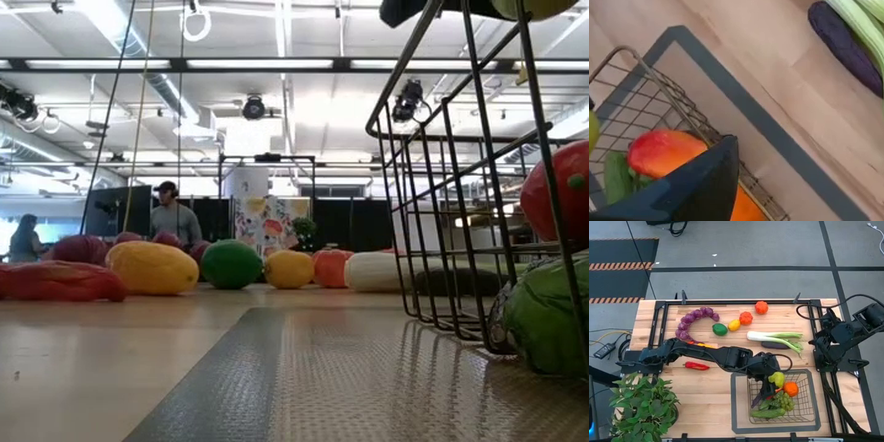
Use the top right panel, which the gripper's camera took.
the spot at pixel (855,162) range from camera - 356mm.
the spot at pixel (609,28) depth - 570mm.
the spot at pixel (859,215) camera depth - 346mm.
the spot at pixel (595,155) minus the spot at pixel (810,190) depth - 165mm.
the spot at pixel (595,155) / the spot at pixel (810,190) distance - 352mm.
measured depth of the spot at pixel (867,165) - 349mm.
